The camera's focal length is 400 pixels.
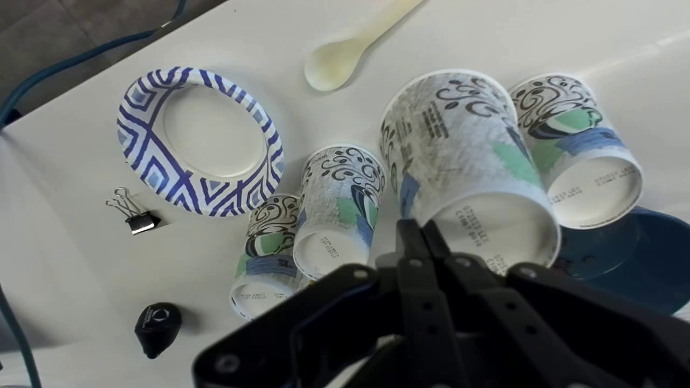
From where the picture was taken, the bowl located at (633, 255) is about 43 centimeters away.
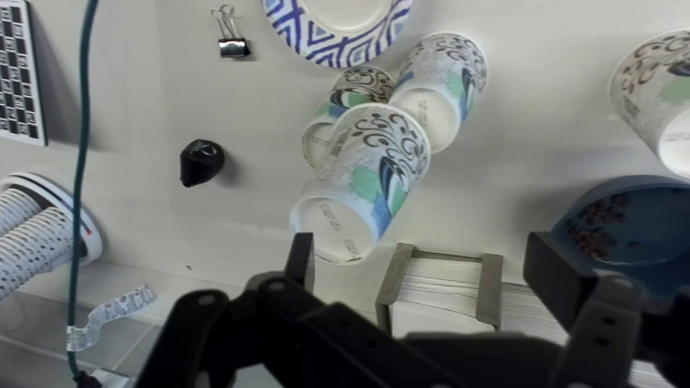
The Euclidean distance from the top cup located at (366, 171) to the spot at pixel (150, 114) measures 44 centimeters.
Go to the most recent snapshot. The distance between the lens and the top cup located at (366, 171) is 26 centimeters.
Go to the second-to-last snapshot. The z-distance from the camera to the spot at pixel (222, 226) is 46 centimeters.
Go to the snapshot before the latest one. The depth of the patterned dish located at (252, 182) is 40 centimeters.
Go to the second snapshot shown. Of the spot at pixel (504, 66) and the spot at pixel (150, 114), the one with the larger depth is the spot at pixel (150, 114).
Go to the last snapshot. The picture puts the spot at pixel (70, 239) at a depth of 76 centimeters.
